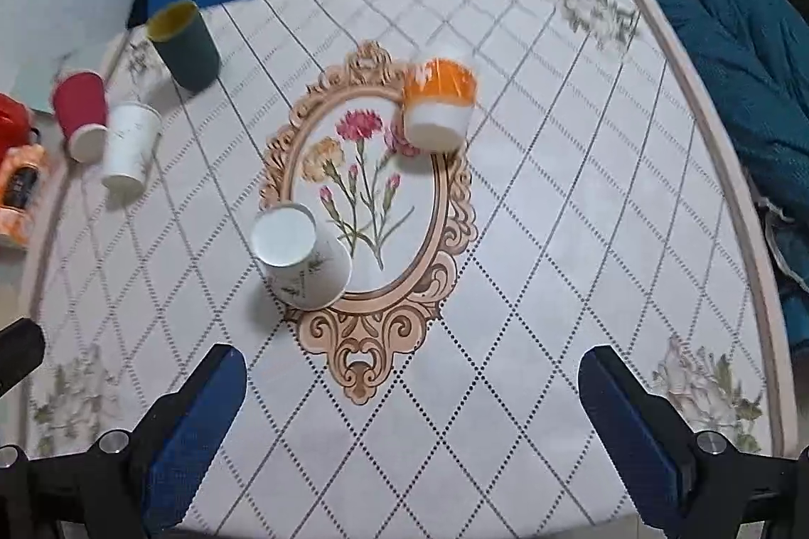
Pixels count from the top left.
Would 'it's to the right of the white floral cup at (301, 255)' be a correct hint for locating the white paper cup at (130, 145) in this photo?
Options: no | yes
no
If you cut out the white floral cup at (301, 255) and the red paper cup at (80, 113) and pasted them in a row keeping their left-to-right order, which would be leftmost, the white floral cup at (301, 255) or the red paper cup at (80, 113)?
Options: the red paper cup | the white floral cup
the red paper cup
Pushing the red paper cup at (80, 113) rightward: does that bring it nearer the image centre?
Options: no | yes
yes
